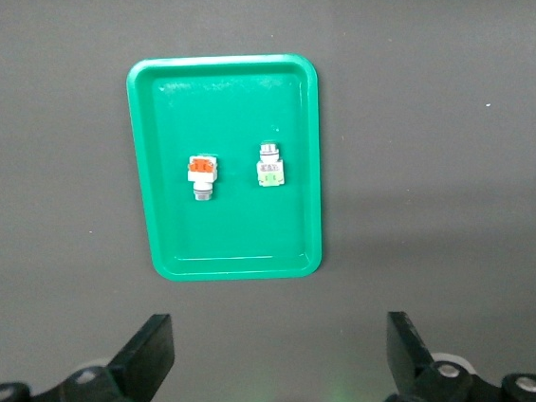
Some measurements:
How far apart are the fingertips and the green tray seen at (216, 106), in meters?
0.441 meters
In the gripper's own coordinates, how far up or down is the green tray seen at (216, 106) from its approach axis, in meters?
up by 0.164 meters
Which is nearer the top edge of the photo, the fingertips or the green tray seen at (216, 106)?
the green tray seen at (216, 106)
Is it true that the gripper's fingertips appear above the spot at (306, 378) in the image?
yes
